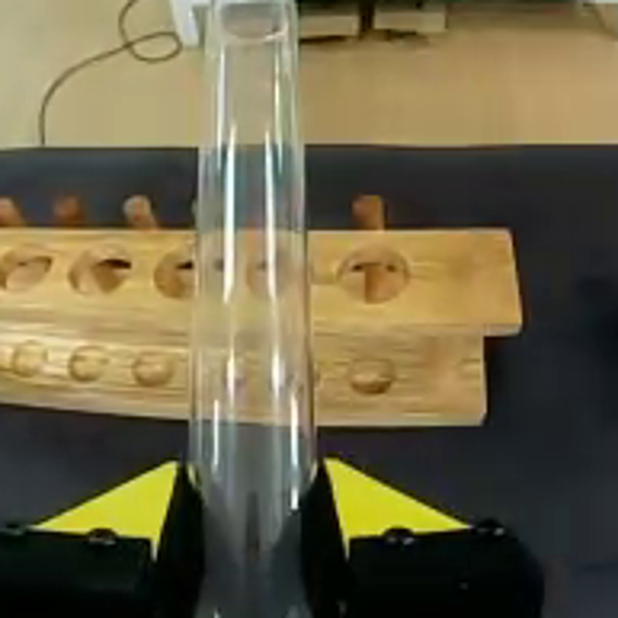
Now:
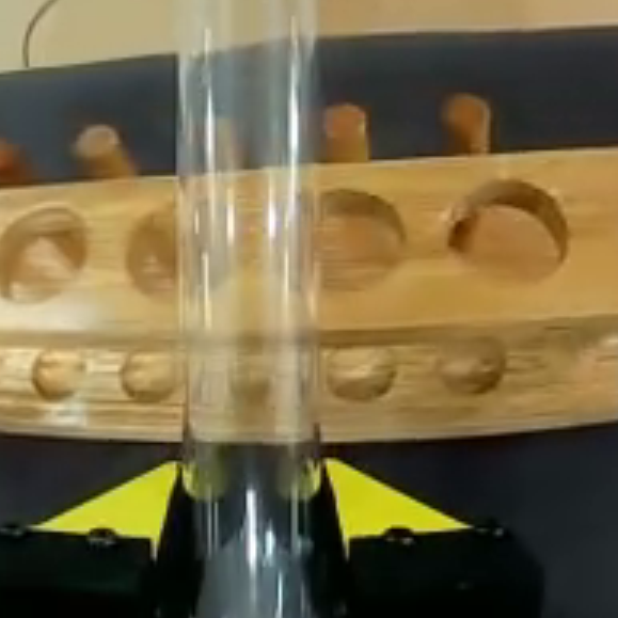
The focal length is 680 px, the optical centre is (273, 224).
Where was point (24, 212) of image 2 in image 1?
[91, 245]
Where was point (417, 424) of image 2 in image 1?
[333, 413]
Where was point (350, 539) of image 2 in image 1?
on the gripper
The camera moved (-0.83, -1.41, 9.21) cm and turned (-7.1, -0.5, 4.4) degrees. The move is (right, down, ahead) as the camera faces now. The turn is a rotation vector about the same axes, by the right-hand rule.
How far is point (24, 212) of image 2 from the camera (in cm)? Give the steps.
Same point in image 1: (91, 245)
Lens distortion: too large to triangulate
Estimated depth ≈ 13.8 cm
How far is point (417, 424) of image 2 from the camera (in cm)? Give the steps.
Same point in image 1: (333, 413)
Lens distortion: too large to triangulate
Estimated depth ≈ 17.4 cm
